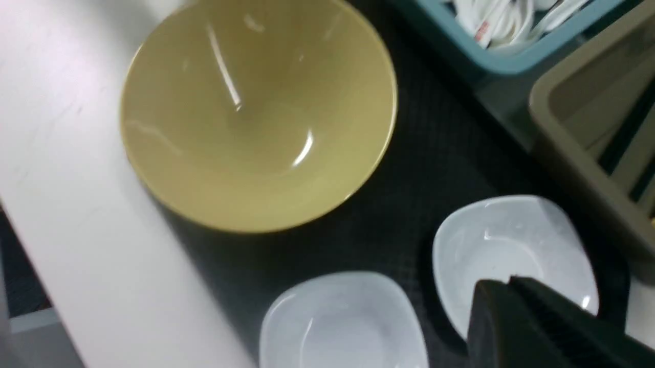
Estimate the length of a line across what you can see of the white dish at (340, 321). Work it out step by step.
True size ≈ 12.4 cm
Edges: (264, 319), (417, 319)
Size in pixels = 417 - 264 = 153 px
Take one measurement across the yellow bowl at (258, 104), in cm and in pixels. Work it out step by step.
True size ≈ 21.2 cm
Edges: (121, 116), (395, 116)
Size in pixels = 395 - 121 = 274 px
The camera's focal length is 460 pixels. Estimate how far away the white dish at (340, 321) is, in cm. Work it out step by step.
Depth = focal length · true size / size in pixels = 460 · 12.4 / 153 = 37.3 cm
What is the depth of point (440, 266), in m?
0.397
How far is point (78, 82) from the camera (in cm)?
46.6
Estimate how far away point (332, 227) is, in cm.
41.8
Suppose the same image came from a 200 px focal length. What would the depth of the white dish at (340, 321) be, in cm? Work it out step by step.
Depth = focal length · true size / size in pixels = 200 · 12.4 / 153 = 16.2 cm
